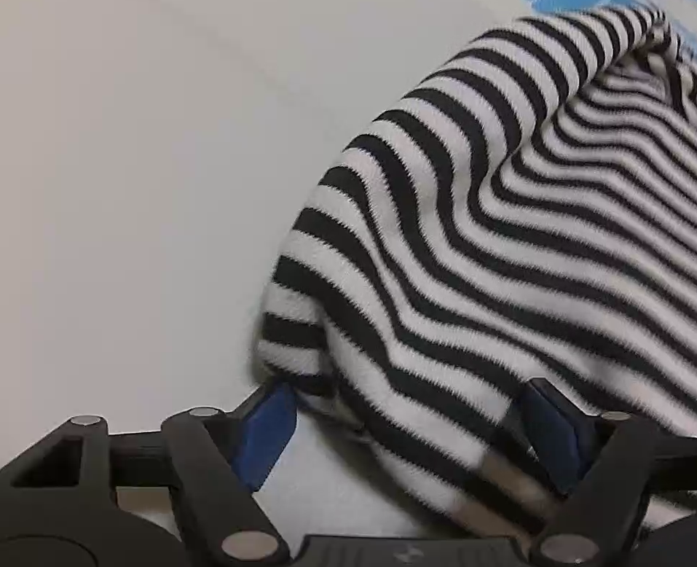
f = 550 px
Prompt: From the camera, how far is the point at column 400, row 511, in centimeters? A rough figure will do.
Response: approximately 16 cm

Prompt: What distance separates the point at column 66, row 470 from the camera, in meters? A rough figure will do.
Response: approximately 0.09 m

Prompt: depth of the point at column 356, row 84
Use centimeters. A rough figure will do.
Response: approximately 24 cm

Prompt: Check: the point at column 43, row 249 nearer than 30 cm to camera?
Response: yes

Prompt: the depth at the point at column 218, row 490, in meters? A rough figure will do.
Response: approximately 0.08 m

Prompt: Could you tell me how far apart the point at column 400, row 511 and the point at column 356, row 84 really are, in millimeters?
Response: approximately 184 mm

